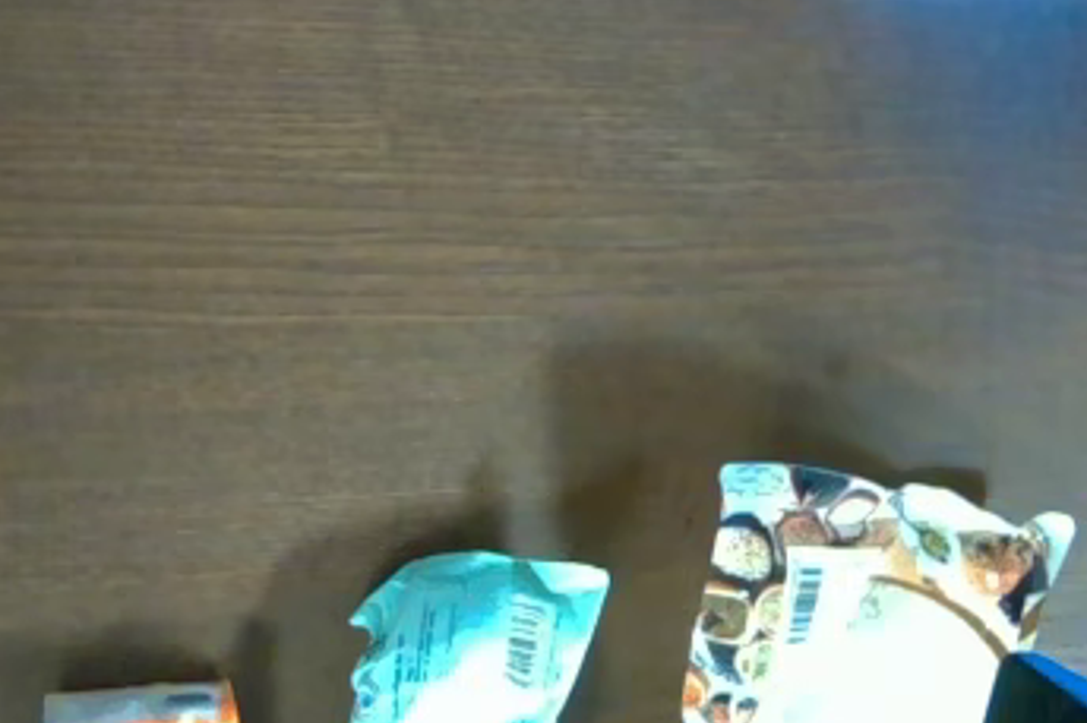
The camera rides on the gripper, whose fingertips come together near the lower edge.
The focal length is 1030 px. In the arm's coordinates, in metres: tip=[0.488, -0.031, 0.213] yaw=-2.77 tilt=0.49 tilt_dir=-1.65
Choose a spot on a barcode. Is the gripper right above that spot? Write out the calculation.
Barcode: pixel (526, 610)
Going straight down, the gripper lands at: (318, 451)
Error right in the picture ≈ 0.056 m
Error up in the picture ≈ -0.042 m
Picture right, in the arm's axes = (cos(yaw), sin(yaw)) = (cos(-2.77), sin(-2.77)) = (-0.932, -0.363)
Picture up, in the arm's axes = (-sin(yaw), cos(yaw)) = (0.363, -0.932)
Move = error right × picture right + error up × picture up = 0.056 × (-0.932, -0.363) + (-0.042) × (0.363, -0.932) = (-0.067, 0.019) m
New position = tip + move = (0.488, -0.031) + (-0.067, 0.019) = (0.421, -0.012) m
Distance to move = √((-0.067)² + 0.019²) = 0.070 m
Lined up (within 0.02 m)? 0.070 ≥ 0.02, so no
